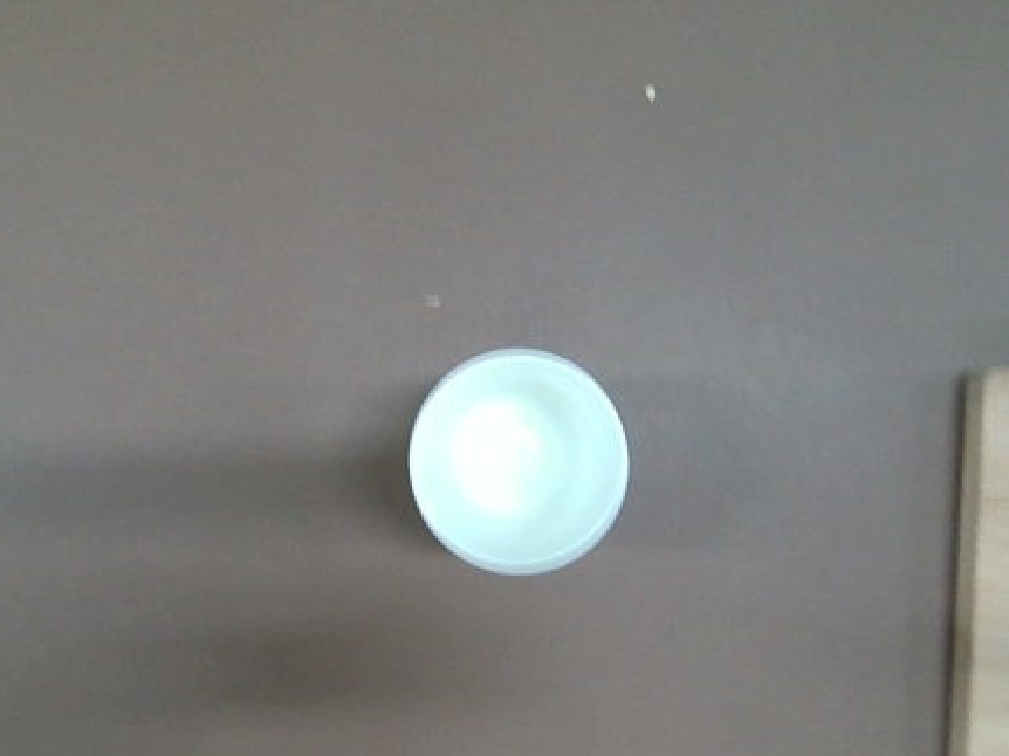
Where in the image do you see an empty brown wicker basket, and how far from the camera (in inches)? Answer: not found
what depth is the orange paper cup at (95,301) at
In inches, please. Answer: not found
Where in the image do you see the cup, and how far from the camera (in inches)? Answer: (520,457), 15.1 in
